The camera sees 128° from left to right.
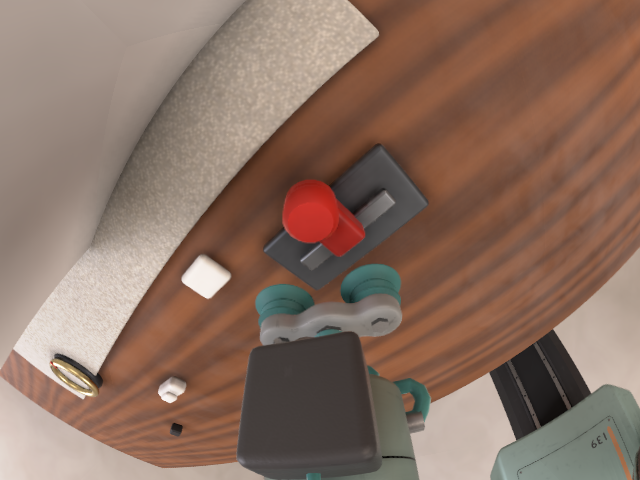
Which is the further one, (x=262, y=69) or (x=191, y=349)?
(x=191, y=349)

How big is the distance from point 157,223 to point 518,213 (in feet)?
0.847

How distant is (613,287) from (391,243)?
2082mm

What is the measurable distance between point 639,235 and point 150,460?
1.369 metres

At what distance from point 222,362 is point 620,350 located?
2.012 metres

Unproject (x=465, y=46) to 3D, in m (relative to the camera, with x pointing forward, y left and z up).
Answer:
(0.120, -0.082, 0.109)

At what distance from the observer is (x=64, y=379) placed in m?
0.287

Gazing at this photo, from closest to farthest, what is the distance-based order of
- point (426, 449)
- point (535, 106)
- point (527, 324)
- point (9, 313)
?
point (9, 313) < point (535, 106) < point (527, 324) < point (426, 449)

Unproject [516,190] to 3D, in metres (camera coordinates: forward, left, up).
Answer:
(0.170, -0.142, 0.036)

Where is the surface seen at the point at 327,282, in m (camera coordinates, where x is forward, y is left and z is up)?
(0.198, -0.005, -0.030)

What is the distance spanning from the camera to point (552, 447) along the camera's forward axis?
0.951ft

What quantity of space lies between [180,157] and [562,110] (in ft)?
0.834

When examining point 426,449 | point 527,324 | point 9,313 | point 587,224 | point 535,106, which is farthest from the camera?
point 426,449

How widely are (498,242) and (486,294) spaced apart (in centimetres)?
5.8

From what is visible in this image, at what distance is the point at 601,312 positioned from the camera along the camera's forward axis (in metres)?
1.126

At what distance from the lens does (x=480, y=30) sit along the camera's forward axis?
114 mm

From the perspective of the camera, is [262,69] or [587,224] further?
[587,224]

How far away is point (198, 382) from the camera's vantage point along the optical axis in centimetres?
29.3

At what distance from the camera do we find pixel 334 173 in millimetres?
163

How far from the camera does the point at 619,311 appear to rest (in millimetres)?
1017

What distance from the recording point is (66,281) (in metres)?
0.194

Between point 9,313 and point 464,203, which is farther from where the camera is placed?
point 464,203

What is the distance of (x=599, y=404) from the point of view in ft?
0.878
